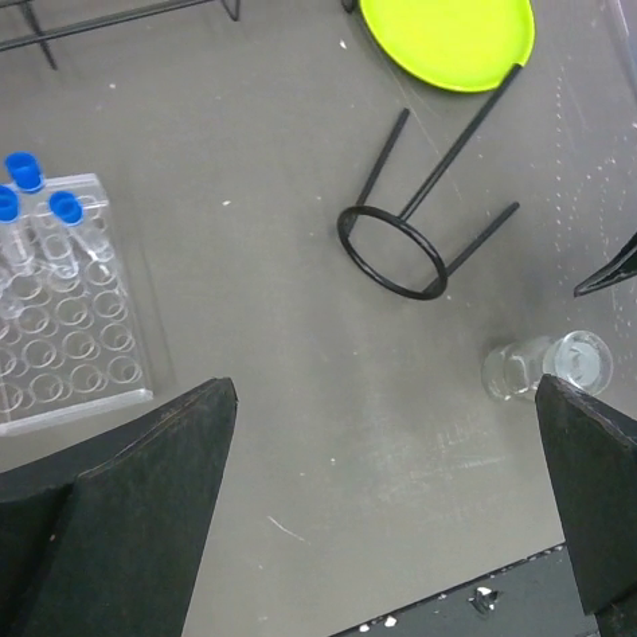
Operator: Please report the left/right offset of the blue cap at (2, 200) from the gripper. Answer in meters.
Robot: left: 0.175 m
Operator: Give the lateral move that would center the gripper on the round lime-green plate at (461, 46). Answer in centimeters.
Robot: right: 6.2 cm
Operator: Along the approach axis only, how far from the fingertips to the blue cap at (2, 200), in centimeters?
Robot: approx. 11.3 cm
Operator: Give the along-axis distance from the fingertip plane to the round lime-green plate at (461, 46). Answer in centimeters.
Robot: approx. 36.6 cm
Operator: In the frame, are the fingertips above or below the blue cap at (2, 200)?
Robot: below
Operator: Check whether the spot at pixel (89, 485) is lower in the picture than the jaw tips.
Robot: yes
